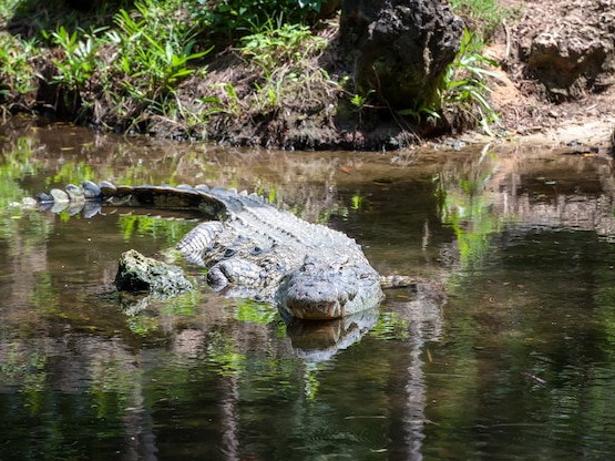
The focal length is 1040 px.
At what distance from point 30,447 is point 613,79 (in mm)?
10498

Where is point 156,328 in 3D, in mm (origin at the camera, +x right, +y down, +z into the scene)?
(-779, 507, 5374)

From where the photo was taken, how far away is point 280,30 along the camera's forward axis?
12.9 metres

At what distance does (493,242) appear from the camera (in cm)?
726

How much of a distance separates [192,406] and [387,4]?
7.84 m

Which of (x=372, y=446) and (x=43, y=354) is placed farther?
(x=43, y=354)

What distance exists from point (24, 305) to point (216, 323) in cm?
111

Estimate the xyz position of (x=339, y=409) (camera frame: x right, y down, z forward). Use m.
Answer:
(0.13, 0.72, 4.17)

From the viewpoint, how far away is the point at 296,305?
218 inches

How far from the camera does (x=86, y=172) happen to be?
33.7ft

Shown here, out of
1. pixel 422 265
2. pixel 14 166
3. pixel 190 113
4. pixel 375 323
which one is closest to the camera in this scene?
pixel 375 323

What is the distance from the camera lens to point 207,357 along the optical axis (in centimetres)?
489

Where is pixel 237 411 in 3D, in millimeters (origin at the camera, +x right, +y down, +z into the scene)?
(-279, 723, 4145)

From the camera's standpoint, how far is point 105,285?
6208mm

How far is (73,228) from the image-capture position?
780cm

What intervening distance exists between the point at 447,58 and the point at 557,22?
96.8 inches

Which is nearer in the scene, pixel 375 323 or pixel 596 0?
pixel 375 323

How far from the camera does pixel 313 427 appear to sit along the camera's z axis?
398 centimetres

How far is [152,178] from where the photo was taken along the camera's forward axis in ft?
32.7

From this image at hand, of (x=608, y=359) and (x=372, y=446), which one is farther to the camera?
(x=608, y=359)

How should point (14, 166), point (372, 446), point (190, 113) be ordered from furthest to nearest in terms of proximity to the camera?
1. point (190, 113)
2. point (14, 166)
3. point (372, 446)

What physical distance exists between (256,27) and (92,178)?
406 cm

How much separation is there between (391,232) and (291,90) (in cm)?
470
